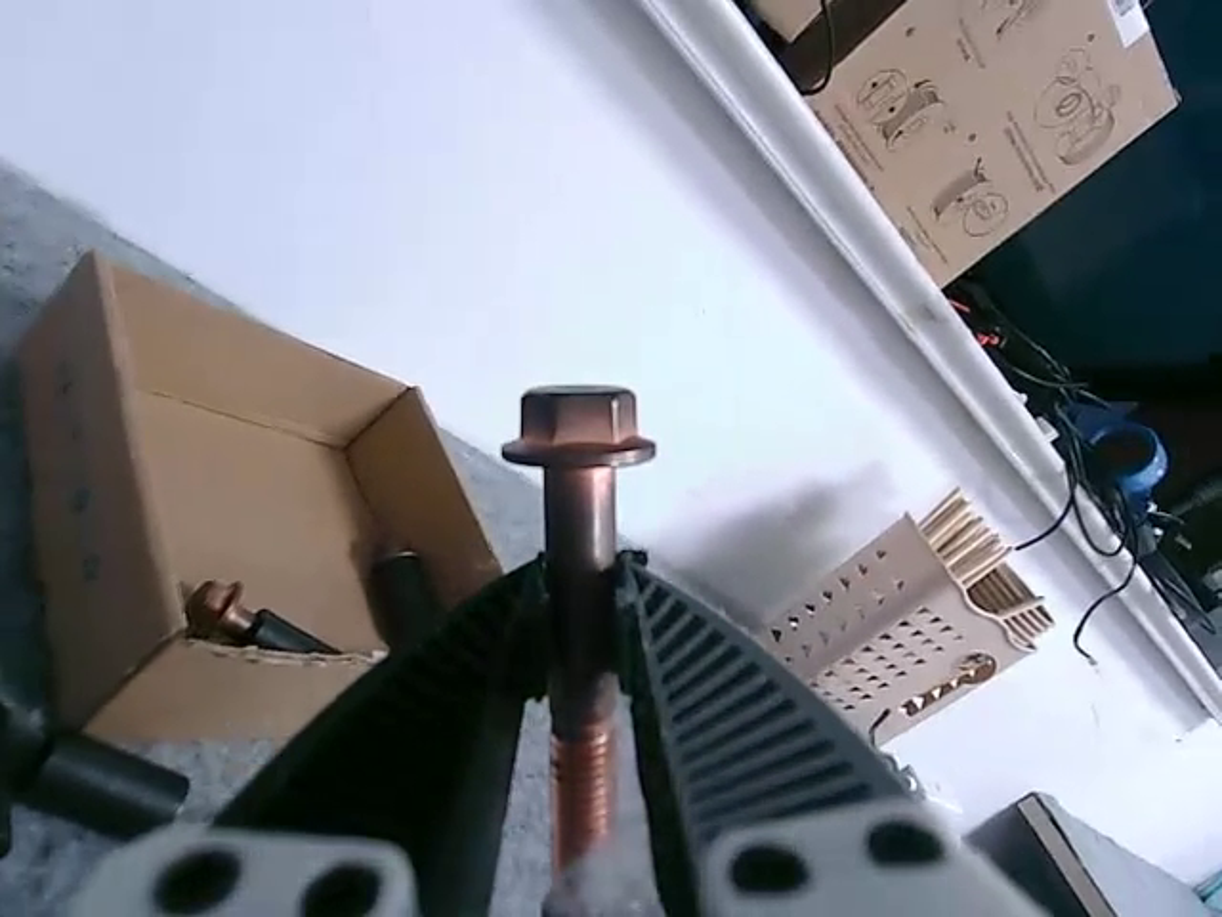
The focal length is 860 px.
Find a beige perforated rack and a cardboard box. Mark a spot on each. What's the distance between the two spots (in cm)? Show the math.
Beige perforated rack: at (923, 616), depth ≈ 56.3 cm
Cardboard box: at (205, 447), depth ≈ 33.6 cm
Offset across the image ≈ 37.6 cm
Depth offset = 56.3 - 33.6 = 22.7 cm
Total distance = √(offset across the image² + depth offset²) = √(37.6² + 22.7²) = 43.9 cm
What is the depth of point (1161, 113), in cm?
51.0
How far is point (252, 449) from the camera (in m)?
0.358
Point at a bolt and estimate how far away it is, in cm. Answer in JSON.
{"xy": [579, 428], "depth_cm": 12.6}
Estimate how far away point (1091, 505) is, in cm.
71.7
